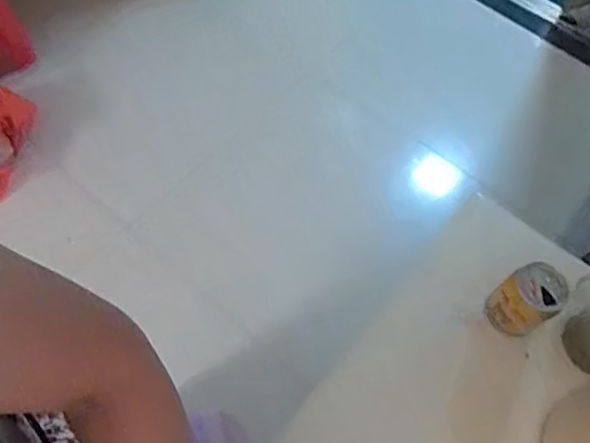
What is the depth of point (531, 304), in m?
0.629
